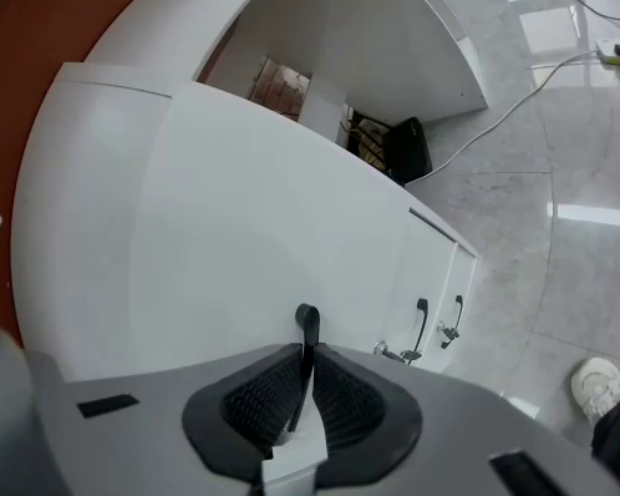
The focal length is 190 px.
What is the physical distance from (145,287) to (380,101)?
2.621ft

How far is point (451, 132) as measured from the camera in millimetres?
501

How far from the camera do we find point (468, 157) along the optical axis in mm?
452

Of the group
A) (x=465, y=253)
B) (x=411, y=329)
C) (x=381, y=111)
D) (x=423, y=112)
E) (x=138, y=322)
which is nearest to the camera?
(x=138, y=322)

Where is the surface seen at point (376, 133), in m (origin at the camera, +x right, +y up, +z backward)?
(0.301, 0.516, -0.755)

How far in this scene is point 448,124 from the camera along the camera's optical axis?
1.664 feet

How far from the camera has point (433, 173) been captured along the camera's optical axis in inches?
21.73

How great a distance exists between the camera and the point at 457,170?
1.584 feet

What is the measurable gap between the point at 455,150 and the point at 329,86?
0.472 m

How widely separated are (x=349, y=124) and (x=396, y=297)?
86.2cm

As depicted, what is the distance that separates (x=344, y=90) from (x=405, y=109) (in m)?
0.231

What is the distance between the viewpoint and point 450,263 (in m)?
0.253

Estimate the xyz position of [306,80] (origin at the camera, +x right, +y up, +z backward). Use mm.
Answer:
(-15, 828, -755)

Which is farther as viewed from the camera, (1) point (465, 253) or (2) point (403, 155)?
(2) point (403, 155)

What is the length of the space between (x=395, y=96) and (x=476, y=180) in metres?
0.381

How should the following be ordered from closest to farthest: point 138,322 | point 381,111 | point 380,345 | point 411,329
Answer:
point 138,322 < point 380,345 < point 411,329 < point 381,111

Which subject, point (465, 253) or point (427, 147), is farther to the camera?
point (427, 147)

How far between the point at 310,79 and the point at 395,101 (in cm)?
30.3

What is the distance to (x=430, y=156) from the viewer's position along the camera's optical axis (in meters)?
0.567

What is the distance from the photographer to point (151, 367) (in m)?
0.076

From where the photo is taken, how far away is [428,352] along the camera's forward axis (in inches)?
10.95

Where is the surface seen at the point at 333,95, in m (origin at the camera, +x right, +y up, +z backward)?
(0.080, 0.531, -0.551)
